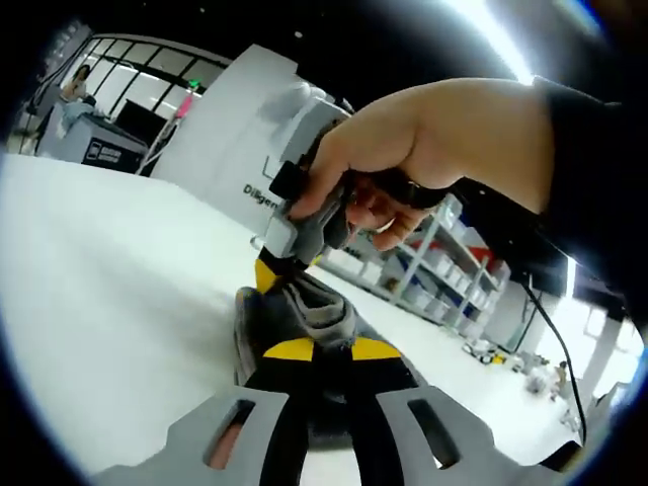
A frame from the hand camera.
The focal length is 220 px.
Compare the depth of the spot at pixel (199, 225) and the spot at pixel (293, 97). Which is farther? The spot at pixel (199, 225).
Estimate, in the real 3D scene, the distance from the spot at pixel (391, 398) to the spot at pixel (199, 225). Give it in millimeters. 499 millimetres.
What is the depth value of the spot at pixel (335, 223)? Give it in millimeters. 188 millimetres.
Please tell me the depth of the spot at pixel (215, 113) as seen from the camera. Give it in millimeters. 1892 millimetres.
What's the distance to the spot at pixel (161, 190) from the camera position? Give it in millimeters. 468 millimetres.
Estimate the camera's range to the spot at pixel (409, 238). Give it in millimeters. 3046 millimetres.
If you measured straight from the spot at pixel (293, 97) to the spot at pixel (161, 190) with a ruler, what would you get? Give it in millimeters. 557 millimetres.
